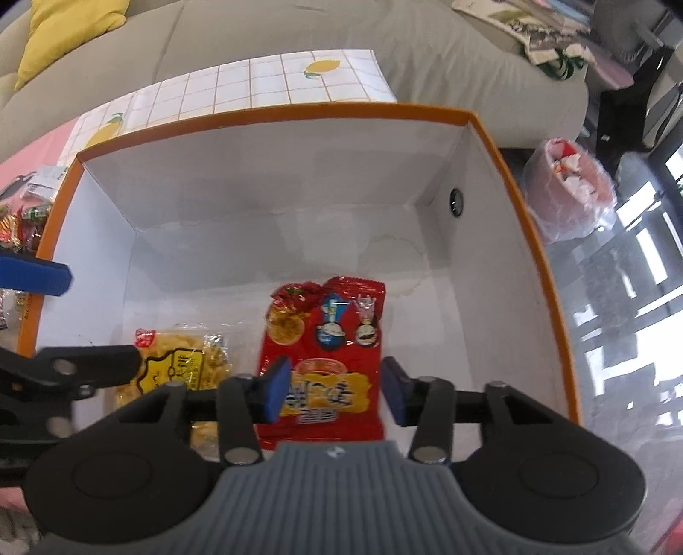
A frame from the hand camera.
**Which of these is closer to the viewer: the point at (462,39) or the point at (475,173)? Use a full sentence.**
Of the point at (462,39) and the point at (475,173), the lower depth value goes to the point at (475,173).

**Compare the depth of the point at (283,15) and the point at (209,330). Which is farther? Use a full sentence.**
Comparing the point at (209,330) and the point at (283,15), the more distant object is the point at (283,15).

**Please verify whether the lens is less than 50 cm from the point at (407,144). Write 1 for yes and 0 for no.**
1

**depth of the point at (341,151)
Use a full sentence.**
The depth of the point at (341,151) is 21.4 cm.

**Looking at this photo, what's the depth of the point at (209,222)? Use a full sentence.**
The distance between the lens and the point at (209,222) is 27.0 cm.

